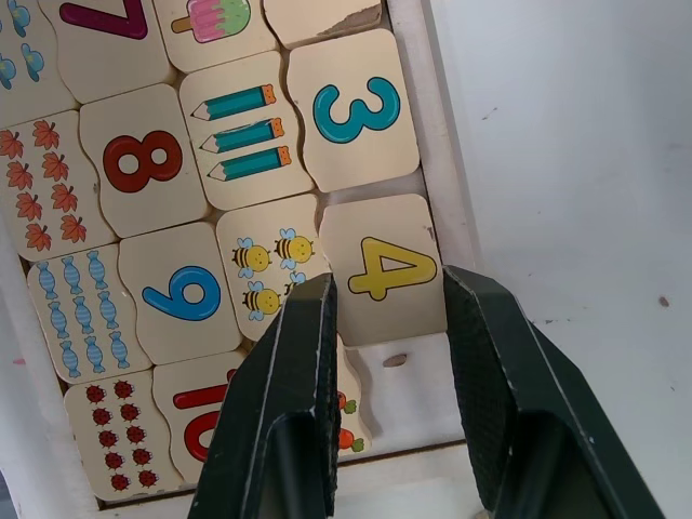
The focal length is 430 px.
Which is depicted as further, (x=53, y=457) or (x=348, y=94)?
(x=53, y=457)

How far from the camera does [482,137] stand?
106 mm

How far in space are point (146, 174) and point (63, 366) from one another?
0.061 metres

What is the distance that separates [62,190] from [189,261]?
0.039 metres

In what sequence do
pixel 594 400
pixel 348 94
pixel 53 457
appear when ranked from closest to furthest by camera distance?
pixel 594 400, pixel 348 94, pixel 53 457

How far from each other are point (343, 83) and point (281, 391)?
0.245ft

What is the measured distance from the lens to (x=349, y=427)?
116 mm

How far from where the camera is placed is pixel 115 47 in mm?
105

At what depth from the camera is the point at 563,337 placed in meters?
0.112

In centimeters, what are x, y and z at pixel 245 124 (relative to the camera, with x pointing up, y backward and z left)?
(3.4, -10.6, 2.5)

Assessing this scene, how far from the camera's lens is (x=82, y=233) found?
0.112 m

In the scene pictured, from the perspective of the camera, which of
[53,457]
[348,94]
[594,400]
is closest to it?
[594,400]

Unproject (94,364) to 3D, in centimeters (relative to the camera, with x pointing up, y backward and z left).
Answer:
(-2.9, -11.8, 7.1)

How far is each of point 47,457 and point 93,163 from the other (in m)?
0.090

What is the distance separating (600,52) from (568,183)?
0.032 meters

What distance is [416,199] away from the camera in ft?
0.329

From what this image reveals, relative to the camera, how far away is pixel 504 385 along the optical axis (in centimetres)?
6.3

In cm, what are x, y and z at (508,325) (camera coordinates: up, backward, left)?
(-1.1, -7.2, -2.8)

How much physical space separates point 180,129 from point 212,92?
0.012 m

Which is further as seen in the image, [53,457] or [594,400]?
[53,457]

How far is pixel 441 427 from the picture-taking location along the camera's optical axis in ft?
0.386

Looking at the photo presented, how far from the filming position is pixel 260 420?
0.060 meters
